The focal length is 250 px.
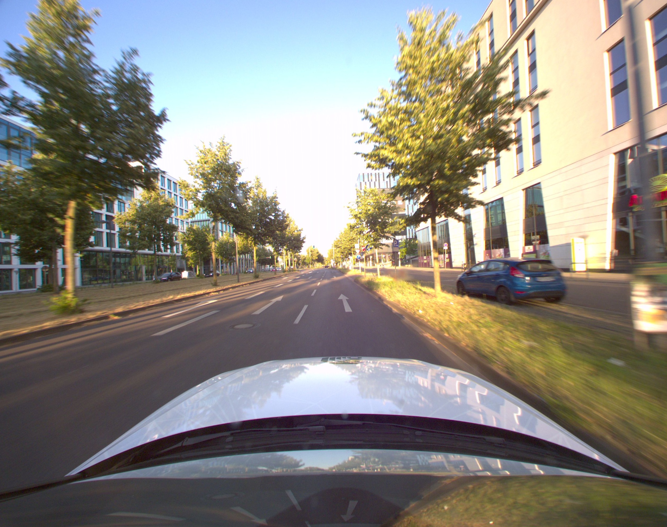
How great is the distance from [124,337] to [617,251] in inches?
978

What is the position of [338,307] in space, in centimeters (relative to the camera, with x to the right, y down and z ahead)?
(1, 160, 890)

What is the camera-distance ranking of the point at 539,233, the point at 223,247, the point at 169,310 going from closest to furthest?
the point at 169,310, the point at 539,233, the point at 223,247

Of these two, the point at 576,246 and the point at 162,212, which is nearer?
the point at 576,246

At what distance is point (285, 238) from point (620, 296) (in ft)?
112

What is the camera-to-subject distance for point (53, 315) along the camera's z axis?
332 inches

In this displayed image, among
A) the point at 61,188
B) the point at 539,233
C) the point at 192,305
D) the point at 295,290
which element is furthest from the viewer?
the point at 539,233

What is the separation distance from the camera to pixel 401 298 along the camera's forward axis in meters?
9.03

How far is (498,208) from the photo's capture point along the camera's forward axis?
24.3 m

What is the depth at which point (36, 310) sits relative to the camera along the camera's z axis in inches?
404

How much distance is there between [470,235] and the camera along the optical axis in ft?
103

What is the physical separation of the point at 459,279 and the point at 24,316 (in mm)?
16200

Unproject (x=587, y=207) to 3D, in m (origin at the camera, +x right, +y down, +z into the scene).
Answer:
(15.86, -3.41, 15.87)

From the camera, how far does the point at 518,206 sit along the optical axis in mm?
21677

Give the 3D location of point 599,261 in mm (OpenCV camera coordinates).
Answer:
(16065, -11, 15359)

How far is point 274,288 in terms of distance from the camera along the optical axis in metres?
17.1

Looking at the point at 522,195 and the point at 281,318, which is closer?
the point at 281,318

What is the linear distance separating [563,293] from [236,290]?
16001 millimetres

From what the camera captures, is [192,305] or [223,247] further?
[223,247]

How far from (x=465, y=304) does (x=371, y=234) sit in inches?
515

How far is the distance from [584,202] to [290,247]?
127 feet

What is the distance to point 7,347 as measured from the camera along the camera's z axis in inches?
204

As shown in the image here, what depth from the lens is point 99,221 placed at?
2216 centimetres
